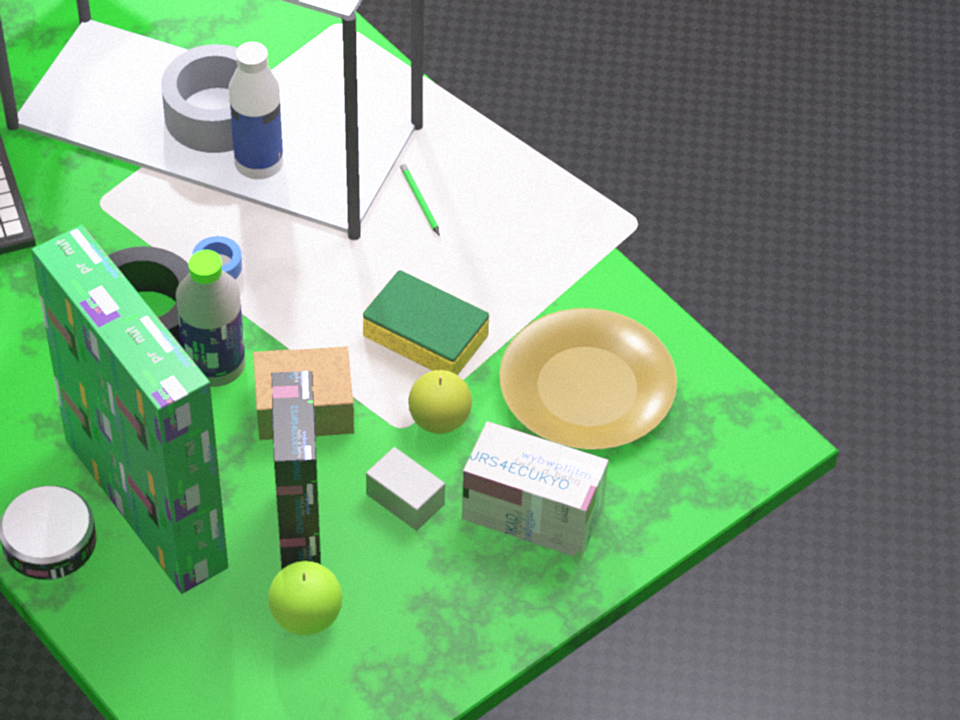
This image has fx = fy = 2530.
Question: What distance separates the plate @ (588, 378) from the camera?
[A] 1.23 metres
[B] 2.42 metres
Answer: B

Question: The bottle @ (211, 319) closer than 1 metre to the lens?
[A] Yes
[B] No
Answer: B

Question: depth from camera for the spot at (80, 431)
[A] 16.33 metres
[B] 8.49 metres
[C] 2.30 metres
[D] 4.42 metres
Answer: C

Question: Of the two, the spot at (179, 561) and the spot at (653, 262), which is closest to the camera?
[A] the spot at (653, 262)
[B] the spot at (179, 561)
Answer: B

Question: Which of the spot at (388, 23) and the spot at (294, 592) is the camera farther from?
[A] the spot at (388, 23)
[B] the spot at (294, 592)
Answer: A

